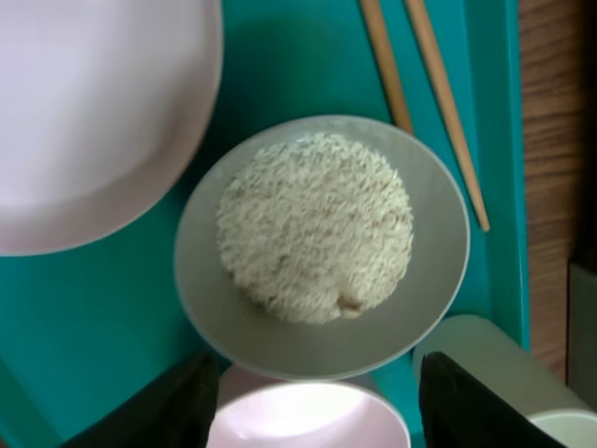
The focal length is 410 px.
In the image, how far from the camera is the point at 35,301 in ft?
0.710

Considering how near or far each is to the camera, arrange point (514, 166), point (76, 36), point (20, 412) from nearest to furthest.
point (76, 36), point (514, 166), point (20, 412)

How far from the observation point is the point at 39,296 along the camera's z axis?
0.215 metres

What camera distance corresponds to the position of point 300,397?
9.55 inches

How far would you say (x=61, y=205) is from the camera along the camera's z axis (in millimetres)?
188

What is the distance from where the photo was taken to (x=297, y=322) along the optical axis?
213 millimetres

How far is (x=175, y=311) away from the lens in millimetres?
224

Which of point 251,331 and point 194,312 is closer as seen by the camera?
point 194,312

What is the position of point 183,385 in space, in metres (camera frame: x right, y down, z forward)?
(-0.021, 0.029, 0.074)

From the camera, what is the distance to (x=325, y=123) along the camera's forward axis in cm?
16.2

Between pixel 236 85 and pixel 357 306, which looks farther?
pixel 357 306

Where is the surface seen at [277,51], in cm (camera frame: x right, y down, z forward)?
(-0.9, -7.5, 17.6)

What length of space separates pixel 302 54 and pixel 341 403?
0.198m

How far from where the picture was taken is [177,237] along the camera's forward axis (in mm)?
158

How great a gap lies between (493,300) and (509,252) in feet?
0.126

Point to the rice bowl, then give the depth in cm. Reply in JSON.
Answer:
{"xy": [202, 286], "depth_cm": 17.8}

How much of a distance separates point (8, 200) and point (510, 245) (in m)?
0.245

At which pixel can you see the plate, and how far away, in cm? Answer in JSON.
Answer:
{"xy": [46, 112], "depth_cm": 17.6}

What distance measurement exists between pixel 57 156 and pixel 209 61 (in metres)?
0.082
